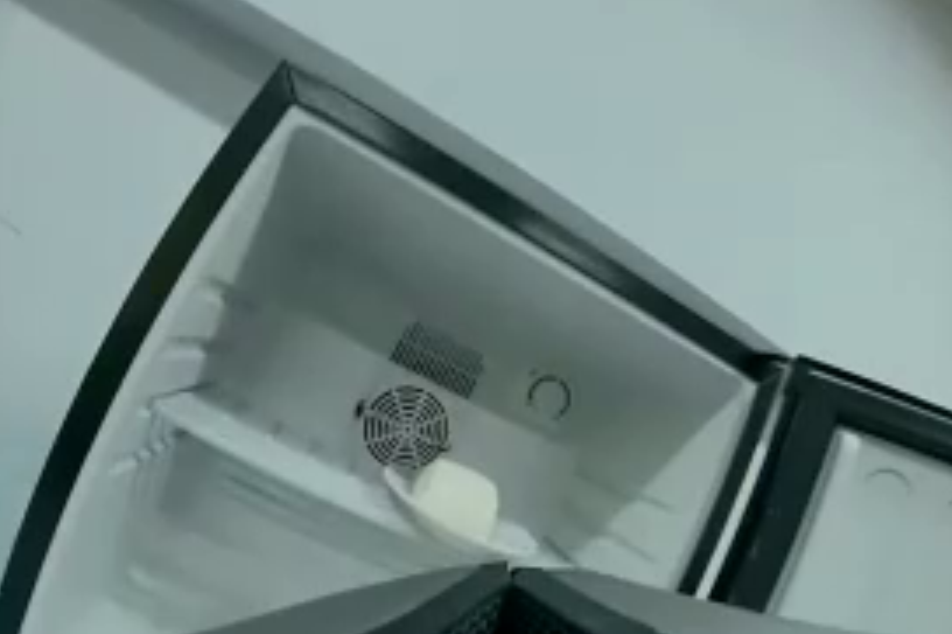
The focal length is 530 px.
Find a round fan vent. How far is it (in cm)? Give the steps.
Position in the image: (400, 429)
Endpoints: (362, 429), (449, 429)
Size in the image = 449 - 362 = 87 px
Physical size ~ 8.1 cm
Distance = focal length * physical size / size in the image = 530 * 8.1 / 87 = 49.3 cm
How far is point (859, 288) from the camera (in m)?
1.100
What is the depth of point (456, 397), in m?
0.503
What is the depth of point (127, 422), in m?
0.251
